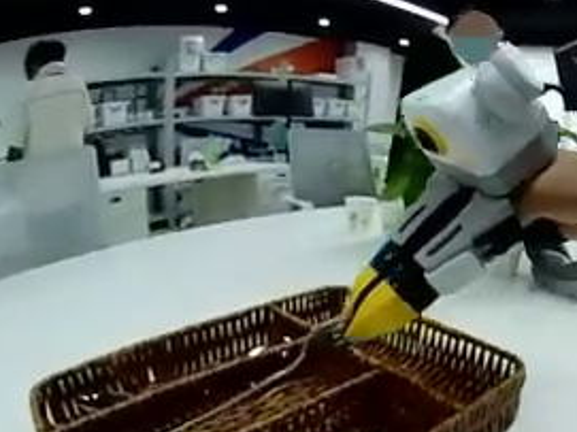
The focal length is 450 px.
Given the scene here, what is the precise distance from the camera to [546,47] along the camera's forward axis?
4067 mm

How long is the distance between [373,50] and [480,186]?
5.922m

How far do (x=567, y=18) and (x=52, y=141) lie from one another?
4.339 meters

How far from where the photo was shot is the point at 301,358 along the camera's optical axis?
1.257 ft

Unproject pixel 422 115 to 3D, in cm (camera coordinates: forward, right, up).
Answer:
(24.4, 7.2, 6.0)

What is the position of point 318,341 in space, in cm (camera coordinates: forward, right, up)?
(38.7, 2.6, -11.1)

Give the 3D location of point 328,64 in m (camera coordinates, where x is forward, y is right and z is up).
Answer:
(5.507, 0.421, 1.950)

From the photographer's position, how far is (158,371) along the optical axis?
389 millimetres

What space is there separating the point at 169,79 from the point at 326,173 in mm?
2987

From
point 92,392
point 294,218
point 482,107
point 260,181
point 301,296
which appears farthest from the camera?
point 260,181

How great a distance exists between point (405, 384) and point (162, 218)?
426.7 cm

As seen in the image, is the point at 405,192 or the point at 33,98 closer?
the point at 405,192

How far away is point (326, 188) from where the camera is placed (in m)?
2.116

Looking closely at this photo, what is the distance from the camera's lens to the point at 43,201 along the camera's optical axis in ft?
3.152

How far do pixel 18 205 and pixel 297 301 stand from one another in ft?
2.623

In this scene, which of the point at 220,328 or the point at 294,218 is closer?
the point at 220,328

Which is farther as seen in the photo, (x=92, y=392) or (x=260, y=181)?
(x=260, y=181)

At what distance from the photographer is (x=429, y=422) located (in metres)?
0.287

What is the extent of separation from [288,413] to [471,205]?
17.9 cm

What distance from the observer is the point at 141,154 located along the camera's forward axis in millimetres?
4431

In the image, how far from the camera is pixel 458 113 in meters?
0.226

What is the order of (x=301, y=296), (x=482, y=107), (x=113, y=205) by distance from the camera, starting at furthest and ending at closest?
(x=113, y=205) → (x=301, y=296) → (x=482, y=107)

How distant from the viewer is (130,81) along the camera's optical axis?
4.439m
